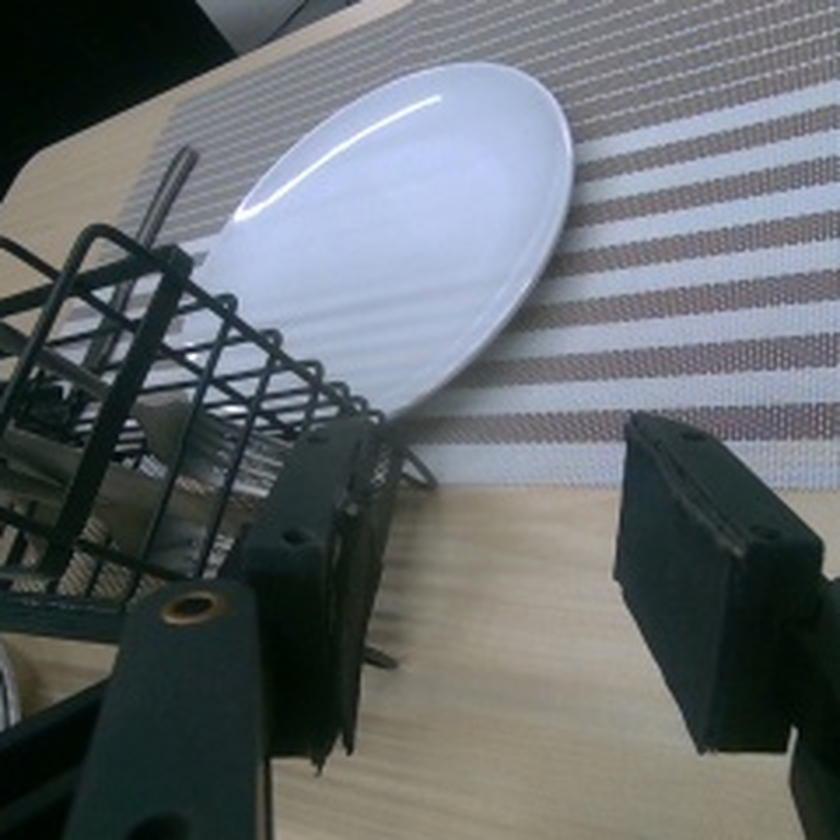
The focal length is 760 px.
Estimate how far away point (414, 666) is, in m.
0.240
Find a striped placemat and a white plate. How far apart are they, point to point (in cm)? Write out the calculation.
Striped placemat: at (684, 316), depth ≈ 24.7 cm
White plate: at (383, 250), depth ≈ 33.8 cm
Offset across the image ≈ 11.2 cm
Depth offset = 33.8 − 24.7 = 9.1 cm
Total distance = √(offset across the image² + depth offset²) = √(11.2² + 9.1²) = 14.4 cm
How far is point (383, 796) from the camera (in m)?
0.225
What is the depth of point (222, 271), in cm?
38.7
